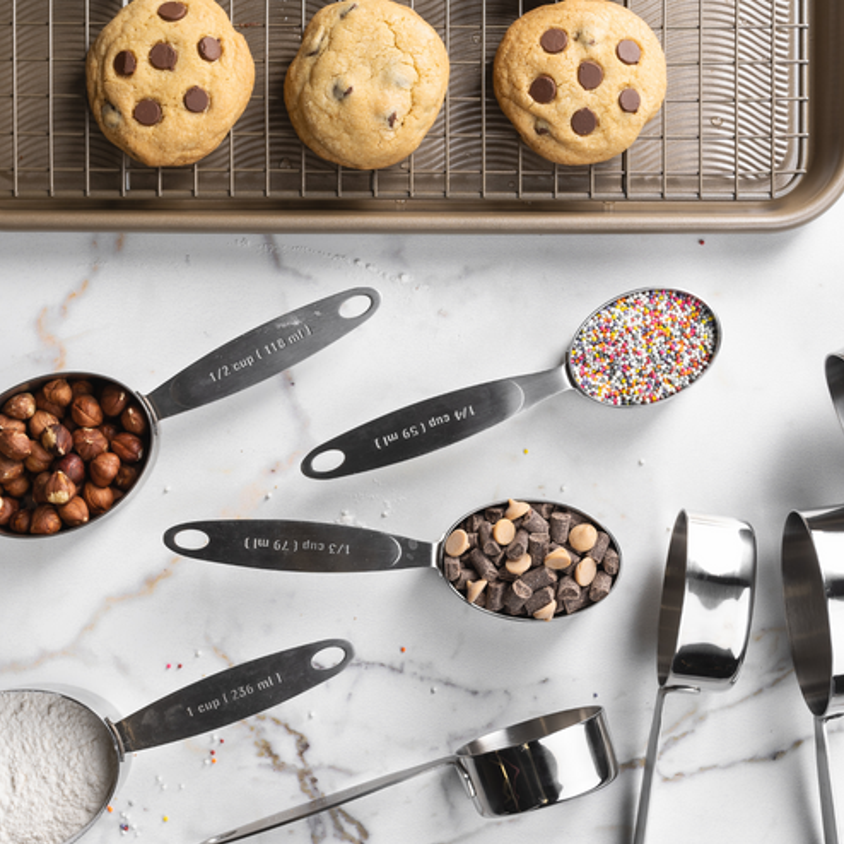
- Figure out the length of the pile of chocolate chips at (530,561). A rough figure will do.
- around 3 in
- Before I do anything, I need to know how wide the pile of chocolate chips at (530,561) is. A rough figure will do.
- around 2 in
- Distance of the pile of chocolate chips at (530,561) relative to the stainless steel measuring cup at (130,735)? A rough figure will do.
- around 7 in
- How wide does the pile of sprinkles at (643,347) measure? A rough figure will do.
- around 2 in
